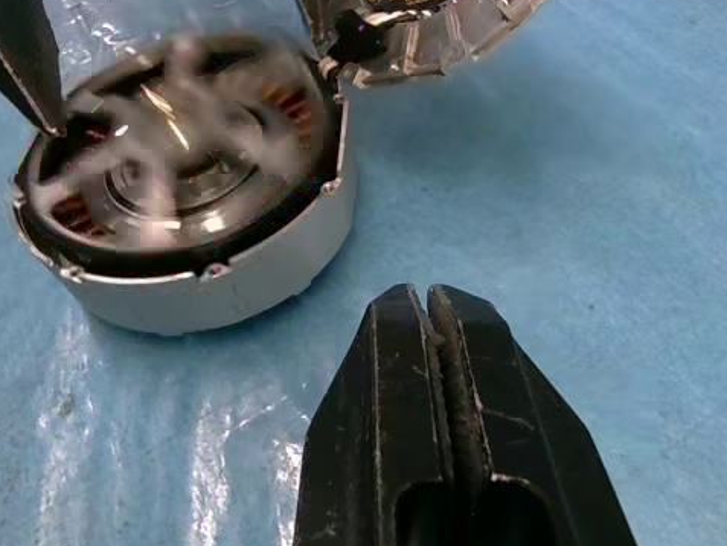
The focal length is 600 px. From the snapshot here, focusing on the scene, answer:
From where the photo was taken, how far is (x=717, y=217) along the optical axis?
0.175 m

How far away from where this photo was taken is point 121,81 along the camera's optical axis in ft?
0.579

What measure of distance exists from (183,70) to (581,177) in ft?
0.413

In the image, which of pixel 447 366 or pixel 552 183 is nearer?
pixel 447 366

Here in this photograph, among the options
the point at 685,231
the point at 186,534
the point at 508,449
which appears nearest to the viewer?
the point at 508,449

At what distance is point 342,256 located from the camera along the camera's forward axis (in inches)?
6.98

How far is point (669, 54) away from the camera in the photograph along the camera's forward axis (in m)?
0.216

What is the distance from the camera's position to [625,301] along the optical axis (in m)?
0.163

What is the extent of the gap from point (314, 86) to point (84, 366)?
0.102 metres

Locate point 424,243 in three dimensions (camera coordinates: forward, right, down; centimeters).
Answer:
(17.8, 1.8, -0.9)

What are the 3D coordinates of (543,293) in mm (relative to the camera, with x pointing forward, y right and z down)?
(166, 49, 5)

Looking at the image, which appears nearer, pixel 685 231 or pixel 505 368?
pixel 505 368

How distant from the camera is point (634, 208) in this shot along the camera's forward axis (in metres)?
0.179

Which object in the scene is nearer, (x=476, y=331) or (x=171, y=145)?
(x=476, y=331)

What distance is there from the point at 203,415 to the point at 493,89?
0.474 feet

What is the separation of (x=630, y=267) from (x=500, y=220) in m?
0.038

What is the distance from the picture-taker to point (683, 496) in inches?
5.37

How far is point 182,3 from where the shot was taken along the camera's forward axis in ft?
0.886

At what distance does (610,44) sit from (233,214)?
160 millimetres

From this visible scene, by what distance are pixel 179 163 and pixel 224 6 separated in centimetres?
13.9

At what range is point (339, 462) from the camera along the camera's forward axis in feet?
0.208

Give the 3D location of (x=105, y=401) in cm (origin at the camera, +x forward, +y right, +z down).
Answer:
(16.1, -6.9, 3.4)

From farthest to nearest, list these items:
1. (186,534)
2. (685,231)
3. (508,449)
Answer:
(685,231) → (186,534) → (508,449)
